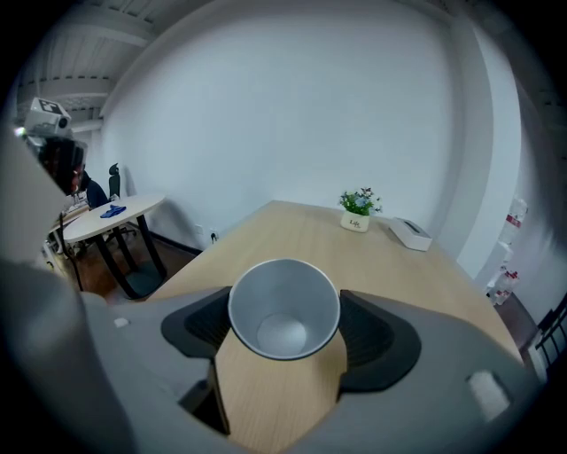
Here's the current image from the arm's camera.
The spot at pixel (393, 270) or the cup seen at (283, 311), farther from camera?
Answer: spot at pixel (393, 270)
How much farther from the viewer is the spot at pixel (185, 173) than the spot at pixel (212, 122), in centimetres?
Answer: 24.0
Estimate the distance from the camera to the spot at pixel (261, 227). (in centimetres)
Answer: 51.8
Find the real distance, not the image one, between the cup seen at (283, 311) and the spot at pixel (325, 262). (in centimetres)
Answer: 27.5
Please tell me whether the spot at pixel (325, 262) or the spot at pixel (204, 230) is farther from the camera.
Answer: spot at pixel (204, 230)
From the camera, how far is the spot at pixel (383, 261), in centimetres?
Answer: 36.2
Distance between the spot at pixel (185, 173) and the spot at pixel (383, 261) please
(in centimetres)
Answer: 149.3
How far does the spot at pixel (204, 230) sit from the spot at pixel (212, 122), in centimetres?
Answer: 96.8
